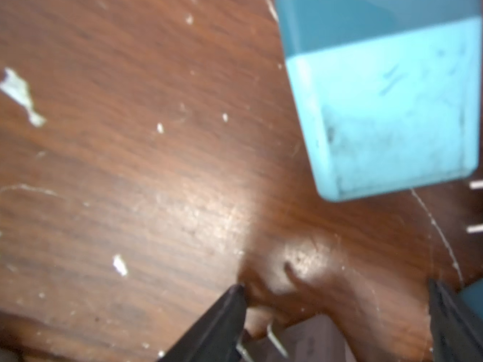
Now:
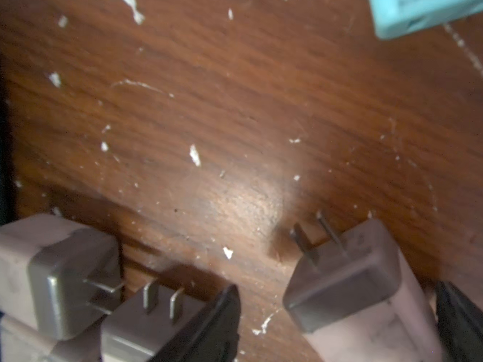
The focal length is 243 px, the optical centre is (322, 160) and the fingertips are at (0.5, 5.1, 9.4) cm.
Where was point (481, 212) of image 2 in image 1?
[417, 311]
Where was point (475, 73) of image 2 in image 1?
[413, 200]
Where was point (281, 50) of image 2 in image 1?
[221, 168]
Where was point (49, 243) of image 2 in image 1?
out of view
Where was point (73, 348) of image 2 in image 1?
out of view
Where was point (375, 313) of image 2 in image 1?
out of view
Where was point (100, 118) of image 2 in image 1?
out of view
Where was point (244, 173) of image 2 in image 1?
[182, 283]
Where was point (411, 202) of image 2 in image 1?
[355, 304]
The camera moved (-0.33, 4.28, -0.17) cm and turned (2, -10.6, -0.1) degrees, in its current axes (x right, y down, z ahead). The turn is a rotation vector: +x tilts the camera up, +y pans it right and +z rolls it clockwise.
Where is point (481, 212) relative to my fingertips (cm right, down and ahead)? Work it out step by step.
In image 1: (417, 311)
Lens distortion: small
With the camera's turn undone = (417, 311) rotated by (-2, 10.6, 0.1) degrees = (476, 339)
Disparity in y = 339 − 212 = 127 px
Pixels from centre = 339 − 160 = 179 px
Depth = (focal length × move down − pixels from centre × move ahead) ÷ disparity = (243 × 4.28 − 179 × (-0.17)) ÷ 127 = (1040.04 − (-30.43)) ÷ 127 = 1070.47 ÷ 127 = 8.4 cm
Right of the camera = (x − centre x) × depth ÷ focal length = (481 − 322) × 8.4 ÷ 243 = 5.5 cm
Down from the camera = (y − centre y) × depth ÷ focal length = (212 − 160) × 8.4 ÷ 243 = 1.8 cm
Offset = (right, down, depth) − fingertips = (5.5, 1.8, 8.4) − (0.5, 5.1, 9.4) = (5.0, -3.3, -1.0) cm
Between the fingers? no
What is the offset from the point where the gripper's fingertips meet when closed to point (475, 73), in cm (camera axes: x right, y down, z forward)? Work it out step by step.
In image 1: (413, 200)
Lens distortion: small
With the camera's turn undone = (413, 200) rotated by (-2, 10.6, 0.1) degrees = (470, 213)
Disparity in y = 213 − 73 = 140 px
Pixels from centre = 213 − 160 = 53 px
Depth = (focal length × move down − pixels from centre × move ahead) ÷ disparity = (243 × 4.28 − 53 × (-0.17)) ÷ 140 = (1040.04 − (-9.01)) ÷ 140 = 1049.05 ÷ 140 = 7.5 cm
Right of the camera ≈ 4.7 cm
Down from the camera ≈ -2.5 cm
Offset = (right, down, depth) − fingertips = (4.7, -2.5, 7.5) − (0.5, 5.1, 9.4) = (4.2, -7.6, -1.9) cm
Between the fingers? no
